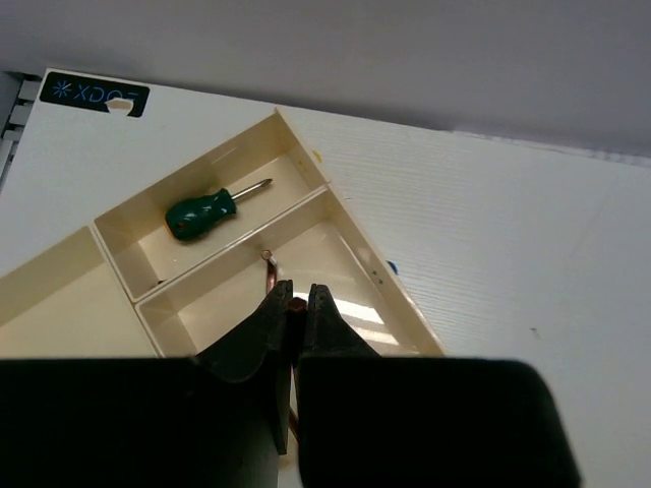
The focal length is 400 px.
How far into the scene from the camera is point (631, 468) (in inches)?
12.23

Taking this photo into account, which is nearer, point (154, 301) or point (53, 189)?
point (154, 301)

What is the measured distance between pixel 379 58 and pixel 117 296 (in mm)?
299

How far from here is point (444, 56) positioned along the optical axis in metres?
0.294

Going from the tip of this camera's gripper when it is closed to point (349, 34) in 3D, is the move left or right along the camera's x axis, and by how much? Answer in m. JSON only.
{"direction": "right", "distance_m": 0.028}

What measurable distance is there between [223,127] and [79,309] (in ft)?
0.696

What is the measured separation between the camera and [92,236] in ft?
1.022

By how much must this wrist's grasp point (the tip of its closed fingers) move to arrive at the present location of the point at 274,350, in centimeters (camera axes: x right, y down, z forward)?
(-0.4, 0.5, -6.5)

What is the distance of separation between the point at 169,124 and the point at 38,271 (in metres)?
0.177

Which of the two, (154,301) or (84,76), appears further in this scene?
(84,76)

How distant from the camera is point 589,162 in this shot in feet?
1.198

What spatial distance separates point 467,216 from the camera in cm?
35.9

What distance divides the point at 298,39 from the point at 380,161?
0.128 meters

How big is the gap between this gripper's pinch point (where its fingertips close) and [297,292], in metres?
0.200

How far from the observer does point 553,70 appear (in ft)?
0.940

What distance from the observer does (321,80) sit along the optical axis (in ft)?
1.148

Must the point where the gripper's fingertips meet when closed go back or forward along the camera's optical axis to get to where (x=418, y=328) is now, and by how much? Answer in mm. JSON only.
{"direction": "forward", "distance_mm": 142}

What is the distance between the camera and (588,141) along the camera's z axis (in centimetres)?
36.5

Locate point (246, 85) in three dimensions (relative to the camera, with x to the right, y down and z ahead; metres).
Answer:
(-0.068, -0.154, 0.378)

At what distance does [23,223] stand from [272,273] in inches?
9.59

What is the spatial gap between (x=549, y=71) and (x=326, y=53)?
0.547 feet

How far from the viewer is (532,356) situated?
0.331 m

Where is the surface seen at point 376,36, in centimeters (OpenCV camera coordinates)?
(4.3, -15.3, 28.6)

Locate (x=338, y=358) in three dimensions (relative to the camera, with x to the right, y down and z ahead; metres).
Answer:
(0.002, 0.010, 0.035)

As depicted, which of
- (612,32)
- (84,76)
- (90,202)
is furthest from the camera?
(84,76)

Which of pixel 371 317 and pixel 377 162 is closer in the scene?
pixel 371 317

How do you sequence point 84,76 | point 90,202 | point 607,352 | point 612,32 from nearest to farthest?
point 612,32, point 607,352, point 90,202, point 84,76
